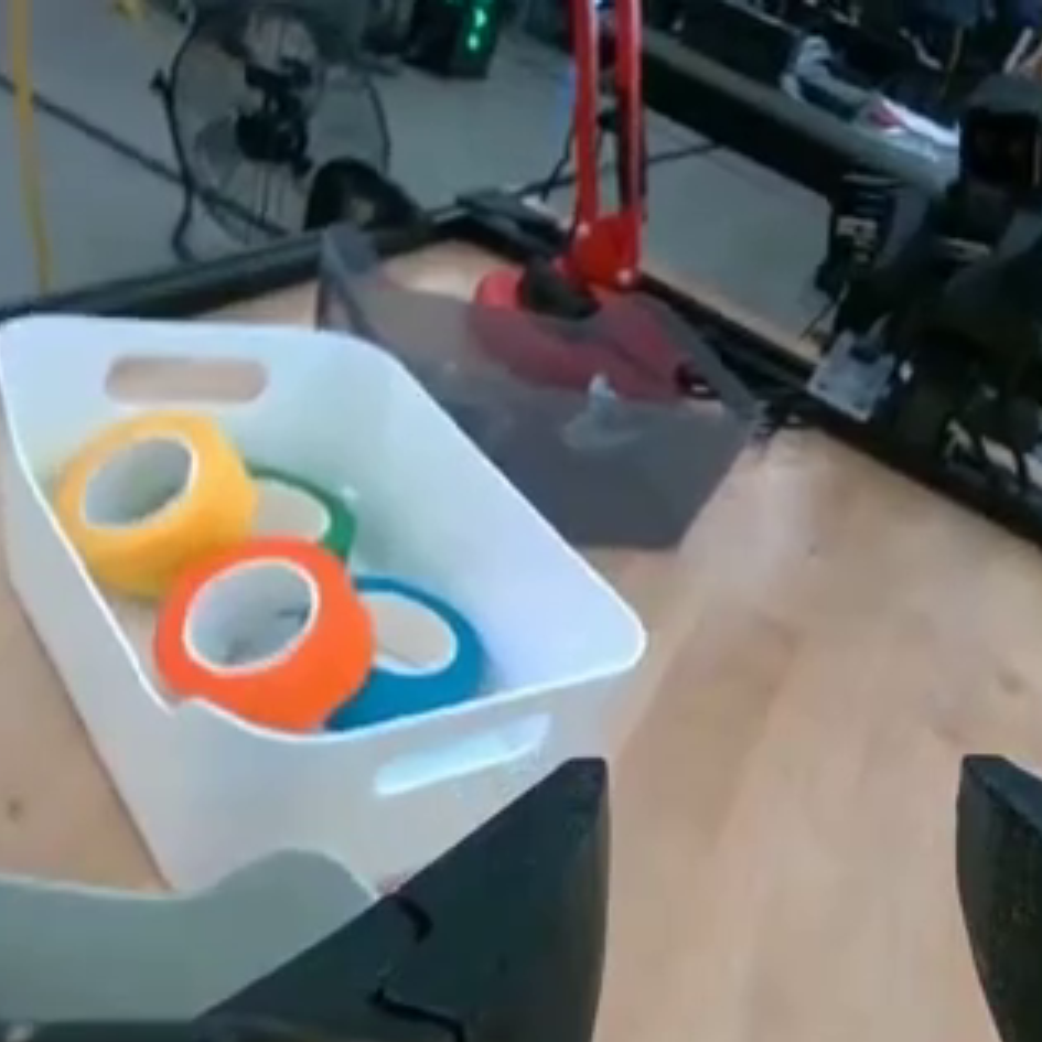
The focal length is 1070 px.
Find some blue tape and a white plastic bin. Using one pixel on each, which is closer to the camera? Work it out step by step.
Blue tape: pixel (398, 689), depth ≈ 34.8 cm
White plastic bin: pixel (372, 795), depth ≈ 28.3 cm
Comparison: 28.3 < 34.8
Closer: white plastic bin
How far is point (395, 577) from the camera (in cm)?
42.0
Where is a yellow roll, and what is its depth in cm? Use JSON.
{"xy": [157, 494], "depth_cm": 36.6}
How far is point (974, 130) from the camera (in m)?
0.58
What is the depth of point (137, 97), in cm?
313.9
